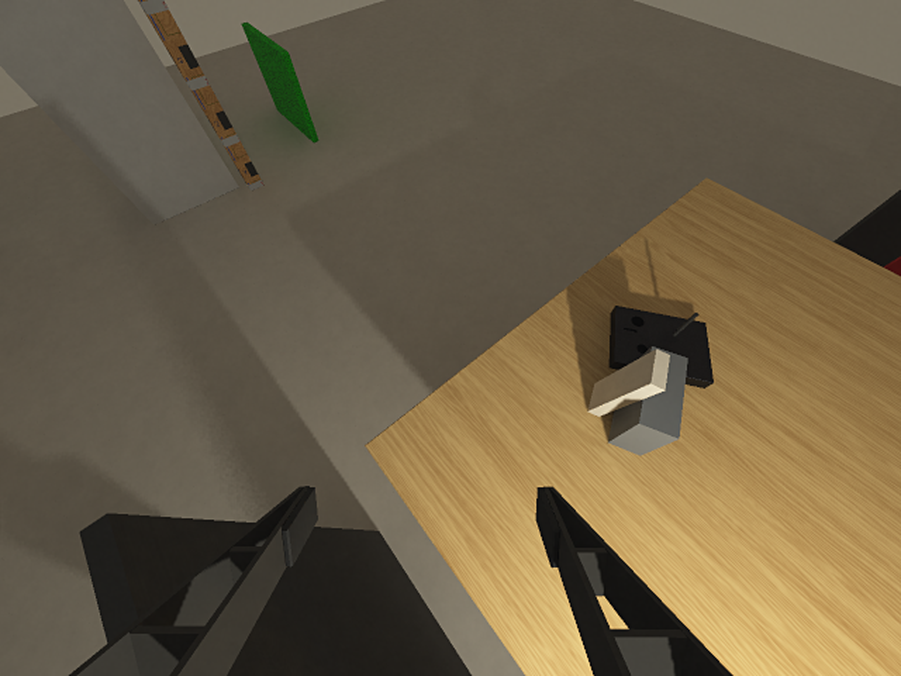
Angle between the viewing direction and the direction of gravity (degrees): 30°
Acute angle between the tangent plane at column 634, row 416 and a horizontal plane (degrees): 89°
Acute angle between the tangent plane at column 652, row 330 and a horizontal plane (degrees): 0°
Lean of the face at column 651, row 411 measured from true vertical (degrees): 90°
